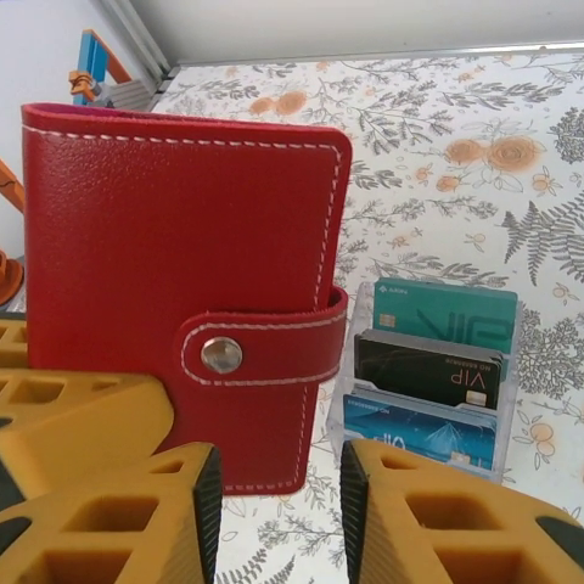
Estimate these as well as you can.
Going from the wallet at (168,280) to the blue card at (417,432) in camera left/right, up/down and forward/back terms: 4.3 inches to the right, 3.5 inches down and 7.2 inches forward.
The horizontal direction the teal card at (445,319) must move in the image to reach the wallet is left.
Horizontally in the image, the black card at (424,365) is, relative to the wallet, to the right.
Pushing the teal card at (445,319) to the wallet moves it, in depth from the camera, closer
